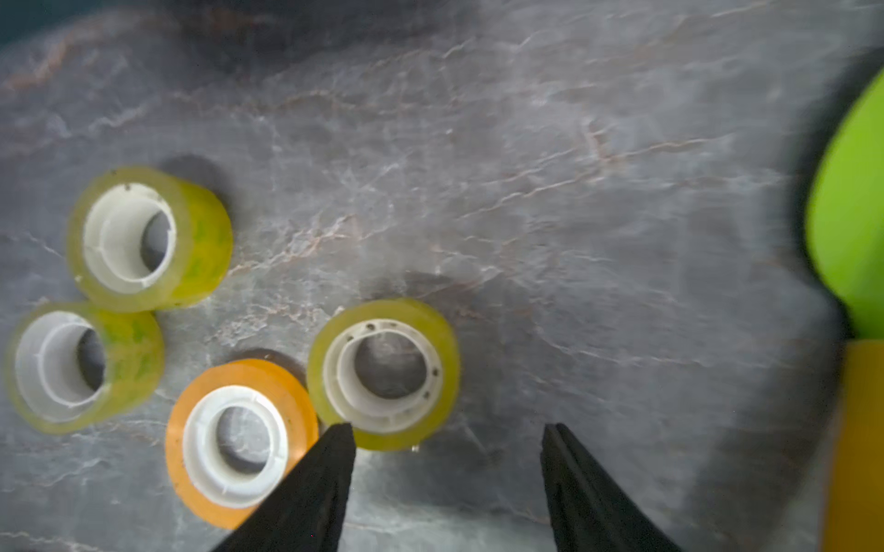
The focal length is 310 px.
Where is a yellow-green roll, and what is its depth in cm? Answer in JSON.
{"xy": [133, 194], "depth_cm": 11.0}
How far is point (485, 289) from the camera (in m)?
0.113
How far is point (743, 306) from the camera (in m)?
0.106
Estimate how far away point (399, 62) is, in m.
0.118
